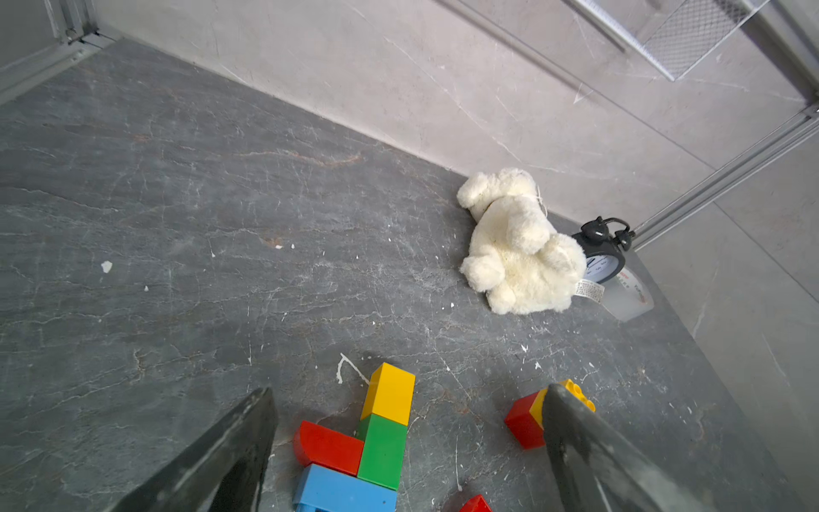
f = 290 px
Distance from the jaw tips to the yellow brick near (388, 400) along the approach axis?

Around 91mm

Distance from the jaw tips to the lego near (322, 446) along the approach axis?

Around 54mm

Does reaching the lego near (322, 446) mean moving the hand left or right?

Left

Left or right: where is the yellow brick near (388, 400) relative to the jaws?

Left

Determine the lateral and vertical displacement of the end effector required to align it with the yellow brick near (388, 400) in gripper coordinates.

17mm left, 122mm down

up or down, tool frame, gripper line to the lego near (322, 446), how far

116mm down

